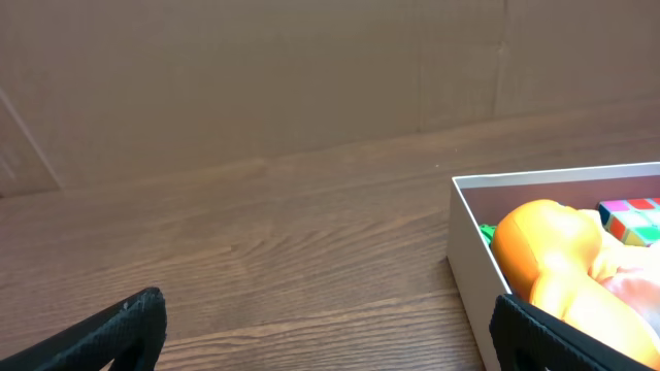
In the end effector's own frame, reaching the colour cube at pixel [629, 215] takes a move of 25 centimetres right, 7 centimetres down and 17 centimetres forward.
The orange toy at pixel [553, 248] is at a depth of 22 centimetres.
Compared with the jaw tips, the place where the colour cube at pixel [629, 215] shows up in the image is higher.
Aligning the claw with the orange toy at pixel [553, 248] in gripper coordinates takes 15 centimetres right and 6 centimetres down.
